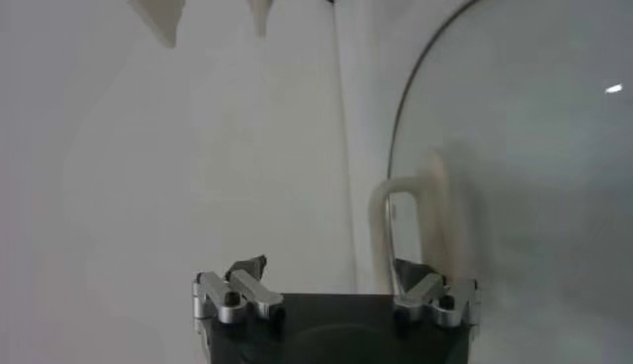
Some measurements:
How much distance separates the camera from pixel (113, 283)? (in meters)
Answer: 0.476 m
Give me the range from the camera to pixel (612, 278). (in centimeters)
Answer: 13.1 cm
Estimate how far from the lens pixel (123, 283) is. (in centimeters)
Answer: 47.7 cm
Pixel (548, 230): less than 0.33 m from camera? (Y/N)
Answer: Y
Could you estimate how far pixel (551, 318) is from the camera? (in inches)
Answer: 6.3 in
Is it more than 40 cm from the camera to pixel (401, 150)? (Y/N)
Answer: N
